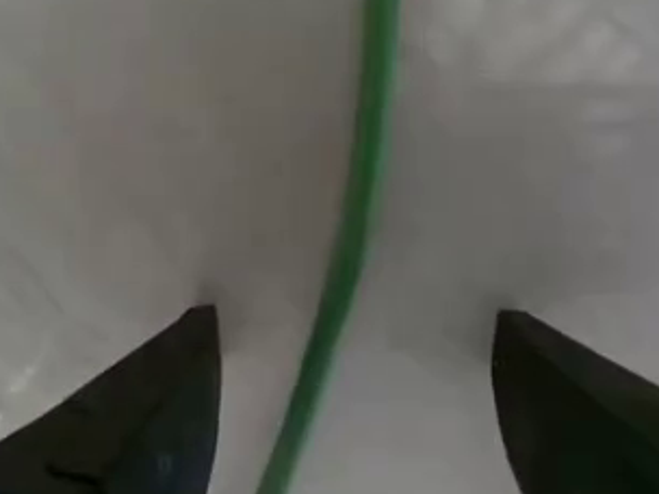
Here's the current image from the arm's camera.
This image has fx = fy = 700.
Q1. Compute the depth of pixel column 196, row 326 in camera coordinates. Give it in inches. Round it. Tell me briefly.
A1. In this image, the depth of pixel column 196, row 326 is roughly 4 inches.

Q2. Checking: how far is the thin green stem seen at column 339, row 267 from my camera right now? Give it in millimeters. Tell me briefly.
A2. The thin green stem seen at column 339, row 267 sits 106 millimeters from the camera.

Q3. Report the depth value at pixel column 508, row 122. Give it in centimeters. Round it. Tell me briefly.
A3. In this image, the depth of pixel column 508, row 122 is roughly 10 centimeters.

